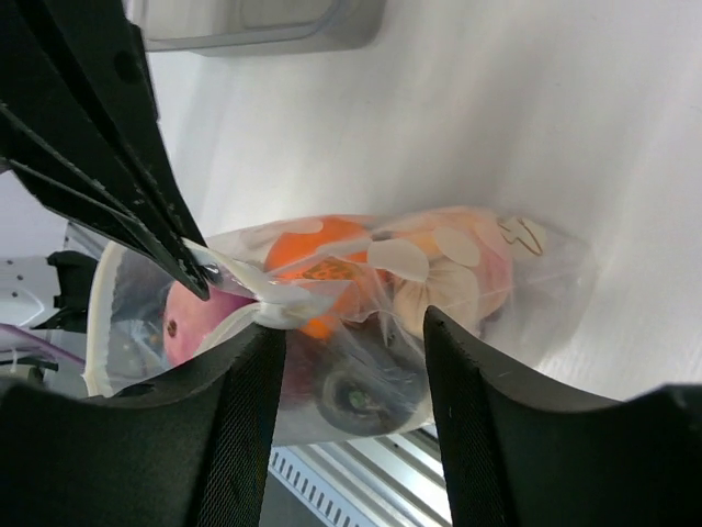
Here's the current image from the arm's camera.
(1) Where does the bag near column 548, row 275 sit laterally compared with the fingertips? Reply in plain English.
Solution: Probably 14.1 cm right.
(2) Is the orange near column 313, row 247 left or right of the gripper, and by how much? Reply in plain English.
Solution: Maybe 1.3 cm left.
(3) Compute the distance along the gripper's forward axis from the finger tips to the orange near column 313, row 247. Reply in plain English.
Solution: Roughly 4.7 cm.
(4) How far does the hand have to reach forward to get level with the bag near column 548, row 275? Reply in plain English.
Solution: 8.9 cm along the approach axis.
